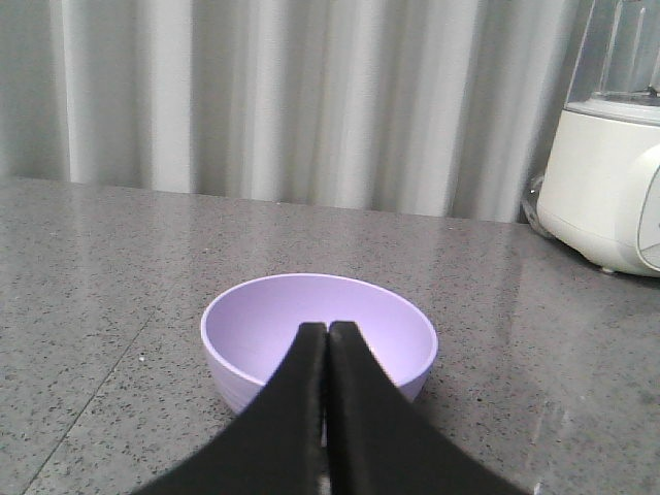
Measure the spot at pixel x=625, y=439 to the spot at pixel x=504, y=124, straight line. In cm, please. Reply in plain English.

I'd say 51.8 centimetres.

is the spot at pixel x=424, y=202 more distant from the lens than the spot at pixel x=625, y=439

Yes

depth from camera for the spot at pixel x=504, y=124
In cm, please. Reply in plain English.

Estimated at 74.0 centimetres.

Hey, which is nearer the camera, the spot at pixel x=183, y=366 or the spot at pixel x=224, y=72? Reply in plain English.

Looks like the spot at pixel x=183, y=366.

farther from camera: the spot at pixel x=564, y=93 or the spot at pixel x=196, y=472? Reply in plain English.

The spot at pixel x=564, y=93, it's more distant.

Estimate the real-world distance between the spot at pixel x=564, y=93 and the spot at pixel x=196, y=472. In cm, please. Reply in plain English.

It's about 74.3 centimetres.

